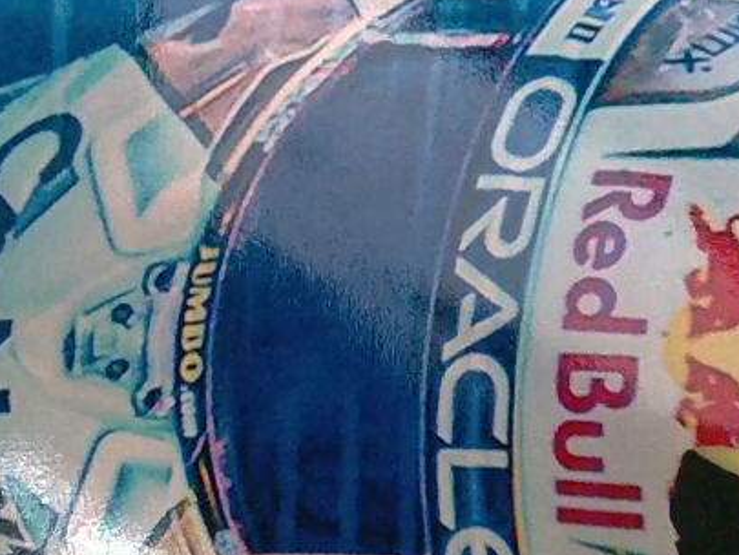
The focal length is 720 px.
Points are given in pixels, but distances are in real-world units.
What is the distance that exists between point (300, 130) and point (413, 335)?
34 millimetres

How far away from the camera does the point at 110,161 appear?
0.086m

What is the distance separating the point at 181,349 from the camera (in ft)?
0.321

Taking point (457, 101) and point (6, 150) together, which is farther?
point (457, 101)

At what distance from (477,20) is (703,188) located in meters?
0.041

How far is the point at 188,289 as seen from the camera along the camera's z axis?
9.6 centimetres

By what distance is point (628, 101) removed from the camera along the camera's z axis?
0.106 metres

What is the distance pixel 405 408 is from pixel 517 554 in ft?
0.090

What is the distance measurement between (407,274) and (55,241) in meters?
0.048

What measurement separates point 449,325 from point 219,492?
0.041 meters

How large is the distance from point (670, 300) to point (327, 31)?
0.063 meters

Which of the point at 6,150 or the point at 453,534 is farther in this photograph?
the point at 453,534

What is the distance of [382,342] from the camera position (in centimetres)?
10.6

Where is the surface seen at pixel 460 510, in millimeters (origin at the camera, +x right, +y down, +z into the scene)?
(13, 34, 110)

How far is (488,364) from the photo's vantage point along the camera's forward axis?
10.8 centimetres

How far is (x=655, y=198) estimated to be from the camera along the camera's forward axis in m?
0.108

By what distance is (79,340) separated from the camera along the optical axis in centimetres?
9.2

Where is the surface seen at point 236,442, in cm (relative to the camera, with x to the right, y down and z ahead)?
(-1.9, 2.4, 10.4)

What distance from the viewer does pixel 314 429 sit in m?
0.107

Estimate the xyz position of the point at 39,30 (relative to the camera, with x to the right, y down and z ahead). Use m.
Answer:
(-0.038, -0.028, 0.078)
